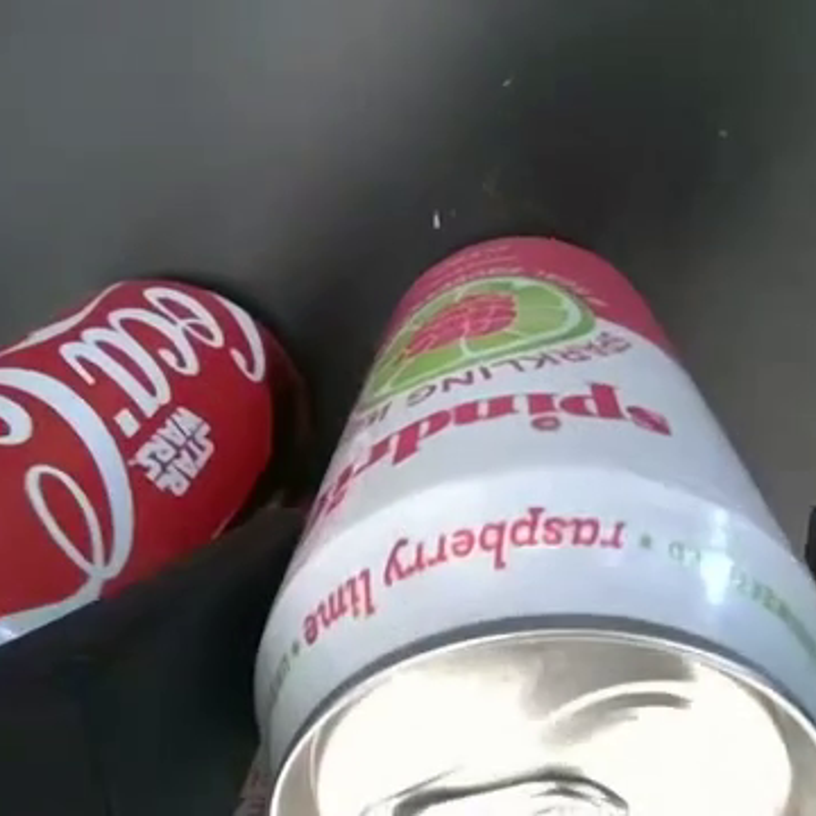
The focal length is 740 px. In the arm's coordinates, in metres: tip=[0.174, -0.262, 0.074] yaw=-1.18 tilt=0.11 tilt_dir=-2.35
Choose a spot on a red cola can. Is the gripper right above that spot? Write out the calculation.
Red cola can: at (10, 486)
Going straight down, the gripper lands at: (556, 543)
Gap right in the picture ≈ -0.074 m
Gap up in the picture ≈ 0.015 m
Picture right, in the arm's axes = (cos(yaw), sin(yaw)) = (cos(-1.18), sin(-1.18)) = (0.381, -0.925)
Picture up, in the arm's axes = (-sin(yaw), cos(yaw)) = (0.925, 0.381)
Move = gap right × picture right + gap up × picture up = -0.074 × (0.381, -0.925) + 0.015 × (0.925, 0.381) = (-0.014, 0.074) m
Target = tip + move = (0.174, -0.262) + (-0.014, 0.074) = (0.160, -0.188) m
Distance to move = √((-0.014)² + 0.074²) = 0.075 m
Lined up (within 0.02 m)? 0.075 ≥ 0.02, so no
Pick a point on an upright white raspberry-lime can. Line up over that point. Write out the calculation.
Upright white raspberry-lime can: at (540, 545)
Going straight down, the gripper lands at: (556, 543)
Gap right in the picture ≈ -0.007 m
Gap up in the picture ≈ 0.026 m
Picture right, in the arm's axes = (cos(yaw), sin(yaw)) = (cos(-1.18), sin(-1.18)) = (0.381, -0.925)
Picture up, in the arm's axes = (-sin(yaw), cos(yaw)) = (0.925, 0.381)
Move = gap right × picture right + gap up × picture up = -0.007 × (0.381, -0.925) + 0.026 × (0.925, 0.381) = (0.021, 0.016) m
Target = tip + move = (0.174, -0.262) + (0.021, 0.016) = (0.195, -0.246) m
Distance to move = √(0.021² + 0.016²) = 0.026 m
Lined up before moving (within 0.02 m)? 0.026 ≥ 0.02, so no
